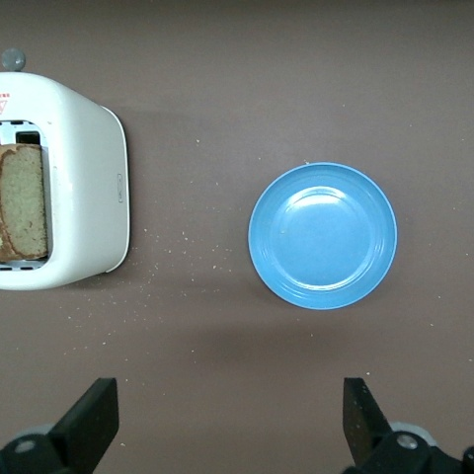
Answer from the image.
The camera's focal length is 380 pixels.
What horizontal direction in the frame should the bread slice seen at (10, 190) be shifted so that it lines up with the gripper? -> right
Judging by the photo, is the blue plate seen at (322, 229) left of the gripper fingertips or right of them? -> right
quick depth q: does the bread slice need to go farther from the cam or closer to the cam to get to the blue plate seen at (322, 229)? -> farther
